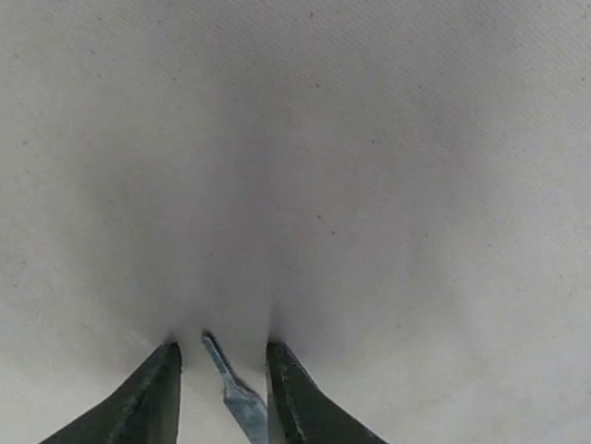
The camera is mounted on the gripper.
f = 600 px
Q: If I'm looking through this camera, how far away is the cloth located at 247,66? Report lengths in cm.
A: 10.6
Q: From this vantage point, how far off is the spot at 330,149? Report lengths in cm.
A: 11.5
Q: How far away does the instrument located at 240,397 sit from the point where this was shot? Report lengths in cm.
A: 15.2
Q: Quick one: depth of the spot at 447,374? Report lengths in cm.
A: 15.1
Q: Distance from the instrument located at 240,397 to the cloth located at 247,66? Report lengths in cm.
A: 8.6
Q: At what distance from the camera does the spot at 409,384 appear? Report lengths in cm.
A: 15.2
Q: Camera-wise, the spot at 232,49 or the spot at 26,320, which is closer?
A: spot at 232,49
